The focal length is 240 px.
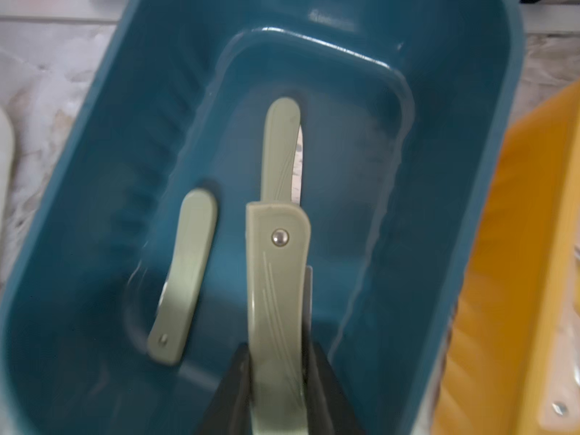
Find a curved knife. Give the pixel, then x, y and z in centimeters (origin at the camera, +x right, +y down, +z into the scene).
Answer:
(183, 275), at (-6.5, 3.3, 14.6)

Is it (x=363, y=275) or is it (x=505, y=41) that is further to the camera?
(x=363, y=275)

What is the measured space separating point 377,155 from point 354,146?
0.051ft

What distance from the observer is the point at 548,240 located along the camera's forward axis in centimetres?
9.5

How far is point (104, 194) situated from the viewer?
0.115 m

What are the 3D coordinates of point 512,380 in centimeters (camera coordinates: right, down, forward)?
(8.2, 5.6, 9.4)

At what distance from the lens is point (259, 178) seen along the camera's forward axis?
6.27 inches

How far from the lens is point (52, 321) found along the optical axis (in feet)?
0.342

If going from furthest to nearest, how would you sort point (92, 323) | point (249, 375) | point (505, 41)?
1. point (92, 323)
2. point (505, 41)
3. point (249, 375)

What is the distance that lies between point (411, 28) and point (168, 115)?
14.3cm

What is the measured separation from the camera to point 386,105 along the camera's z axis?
161 mm

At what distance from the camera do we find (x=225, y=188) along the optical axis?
0.159m

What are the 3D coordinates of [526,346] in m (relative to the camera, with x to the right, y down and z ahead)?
(0.085, 0.043, 0.092)

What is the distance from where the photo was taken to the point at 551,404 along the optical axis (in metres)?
0.133

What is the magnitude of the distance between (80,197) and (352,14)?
0.555ft

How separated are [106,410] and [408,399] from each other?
0.427 ft

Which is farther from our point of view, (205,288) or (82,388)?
(205,288)

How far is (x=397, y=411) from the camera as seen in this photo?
0.307 feet
